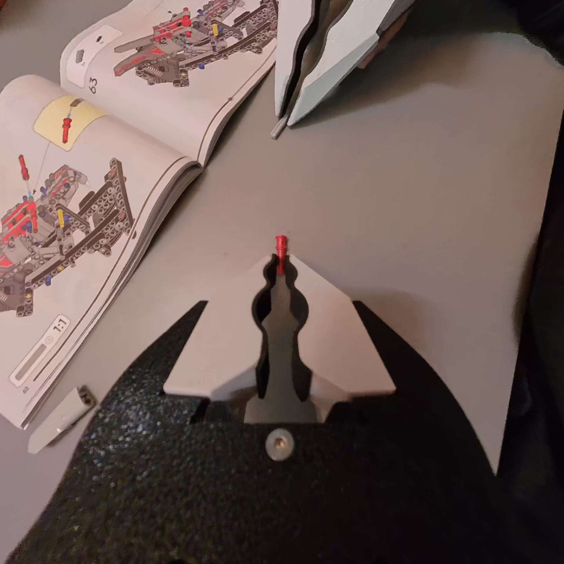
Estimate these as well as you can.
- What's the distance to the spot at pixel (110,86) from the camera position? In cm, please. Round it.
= 16
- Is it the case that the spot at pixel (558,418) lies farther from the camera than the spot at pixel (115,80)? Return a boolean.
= false
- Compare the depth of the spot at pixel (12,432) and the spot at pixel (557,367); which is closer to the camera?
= spot at pixel (557,367)
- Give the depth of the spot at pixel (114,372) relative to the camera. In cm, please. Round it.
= 15
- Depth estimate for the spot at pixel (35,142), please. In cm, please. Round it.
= 15
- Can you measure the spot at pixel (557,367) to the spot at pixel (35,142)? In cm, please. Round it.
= 33
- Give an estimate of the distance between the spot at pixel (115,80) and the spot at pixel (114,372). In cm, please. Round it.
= 20
